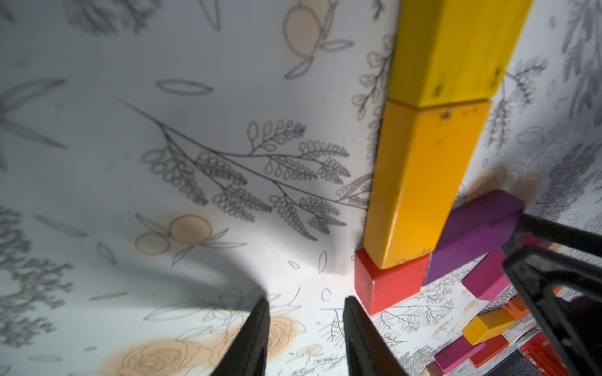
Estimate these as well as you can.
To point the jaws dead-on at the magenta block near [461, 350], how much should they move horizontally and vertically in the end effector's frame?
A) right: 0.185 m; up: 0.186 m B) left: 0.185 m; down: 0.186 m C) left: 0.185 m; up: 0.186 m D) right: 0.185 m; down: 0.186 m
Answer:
D
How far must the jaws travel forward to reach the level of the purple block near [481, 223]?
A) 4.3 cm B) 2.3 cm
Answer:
B
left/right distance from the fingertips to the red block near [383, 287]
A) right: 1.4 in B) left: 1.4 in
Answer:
A
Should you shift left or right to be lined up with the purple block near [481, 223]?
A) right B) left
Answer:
A
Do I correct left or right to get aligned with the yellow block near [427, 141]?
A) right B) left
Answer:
A
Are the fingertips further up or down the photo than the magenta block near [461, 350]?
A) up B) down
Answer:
A
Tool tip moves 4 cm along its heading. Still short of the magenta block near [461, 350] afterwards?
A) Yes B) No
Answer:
A
